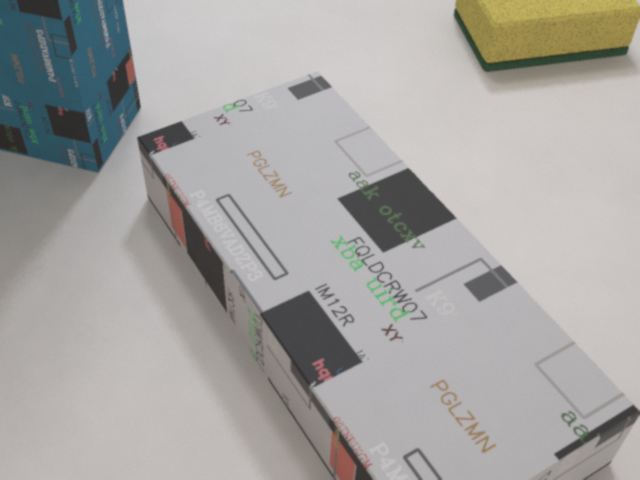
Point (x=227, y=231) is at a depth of 14.7 in.
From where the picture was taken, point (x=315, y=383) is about 12.8 in away.
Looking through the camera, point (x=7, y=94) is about 16.8 in away.
